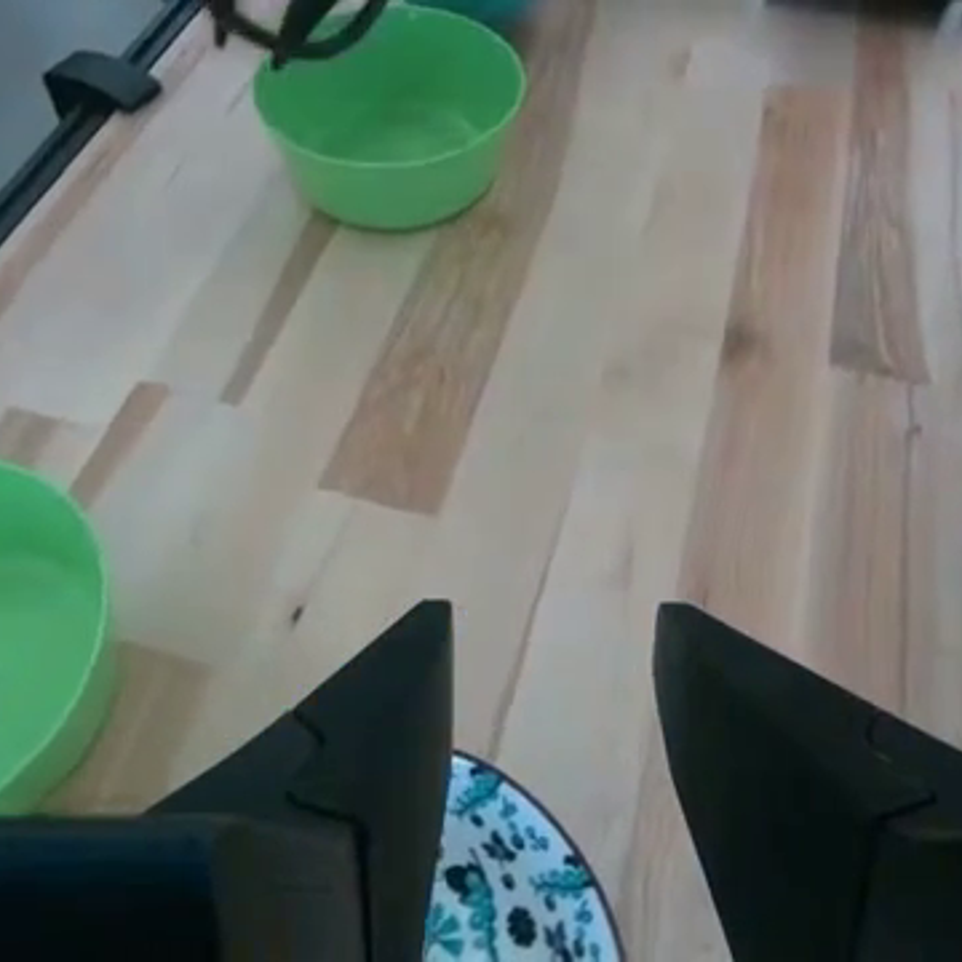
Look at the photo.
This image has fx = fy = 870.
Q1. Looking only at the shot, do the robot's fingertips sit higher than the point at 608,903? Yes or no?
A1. Yes.

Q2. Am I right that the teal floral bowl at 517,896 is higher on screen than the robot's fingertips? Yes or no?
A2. No.

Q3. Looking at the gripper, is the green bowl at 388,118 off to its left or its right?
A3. The answer is left.

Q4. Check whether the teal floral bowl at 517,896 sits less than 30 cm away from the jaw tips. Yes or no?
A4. yes

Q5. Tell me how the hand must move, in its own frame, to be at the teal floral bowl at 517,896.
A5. Move 0.1 cm right, 10.0 cm down and 5.5 cm forward.

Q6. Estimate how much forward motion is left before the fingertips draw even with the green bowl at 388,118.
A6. Around 37.9 cm forward.

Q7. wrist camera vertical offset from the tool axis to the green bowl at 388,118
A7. About 7.7 cm up.

